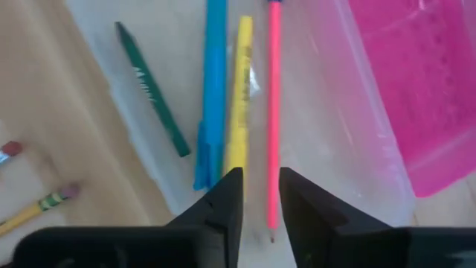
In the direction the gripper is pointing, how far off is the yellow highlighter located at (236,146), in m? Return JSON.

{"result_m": 0.044}

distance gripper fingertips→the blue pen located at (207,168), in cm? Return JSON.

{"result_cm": 5.0}

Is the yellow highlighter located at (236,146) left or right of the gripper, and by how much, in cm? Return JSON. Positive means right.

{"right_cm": -1.2}

